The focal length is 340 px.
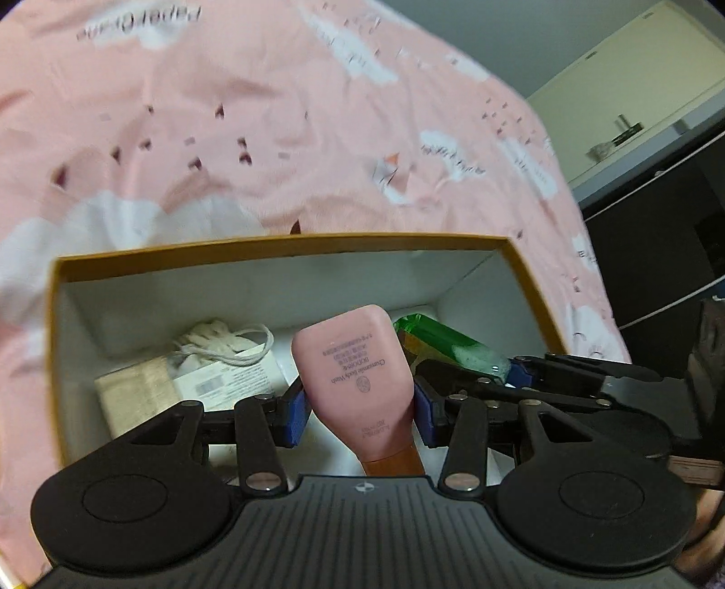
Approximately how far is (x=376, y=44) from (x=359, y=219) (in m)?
0.553

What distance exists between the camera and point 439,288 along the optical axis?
299 mm

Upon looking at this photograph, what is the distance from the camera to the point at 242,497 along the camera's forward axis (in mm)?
57

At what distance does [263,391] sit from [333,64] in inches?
16.81

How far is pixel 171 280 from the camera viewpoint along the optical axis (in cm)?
14.0

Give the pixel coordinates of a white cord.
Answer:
(222,345)

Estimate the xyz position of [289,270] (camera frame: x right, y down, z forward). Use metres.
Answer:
(-0.040, -0.017, 0.176)

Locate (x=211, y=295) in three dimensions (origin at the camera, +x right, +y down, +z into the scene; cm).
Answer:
(-8.1, -0.4, 16.7)

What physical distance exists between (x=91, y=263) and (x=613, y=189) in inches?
89.09

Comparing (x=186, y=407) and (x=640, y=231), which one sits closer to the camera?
(x=186, y=407)

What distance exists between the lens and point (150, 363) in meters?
0.146

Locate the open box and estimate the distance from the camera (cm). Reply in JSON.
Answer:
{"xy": [281, 247], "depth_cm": 15.5}

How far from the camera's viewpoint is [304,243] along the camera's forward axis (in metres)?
0.160

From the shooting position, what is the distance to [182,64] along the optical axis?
25.5 cm

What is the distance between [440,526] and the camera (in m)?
0.049

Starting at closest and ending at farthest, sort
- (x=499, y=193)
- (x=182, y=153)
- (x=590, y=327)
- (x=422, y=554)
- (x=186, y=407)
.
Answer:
(x=422, y=554) < (x=186, y=407) < (x=182, y=153) < (x=590, y=327) < (x=499, y=193)

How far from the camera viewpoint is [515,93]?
85.9 centimetres

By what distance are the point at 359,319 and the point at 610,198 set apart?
2.173 metres

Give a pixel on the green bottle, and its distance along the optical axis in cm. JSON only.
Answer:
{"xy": [447, 342], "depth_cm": 19.5}

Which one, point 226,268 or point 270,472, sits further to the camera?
point 226,268

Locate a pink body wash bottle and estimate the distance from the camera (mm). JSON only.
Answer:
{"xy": [356, 372], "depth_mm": 122}
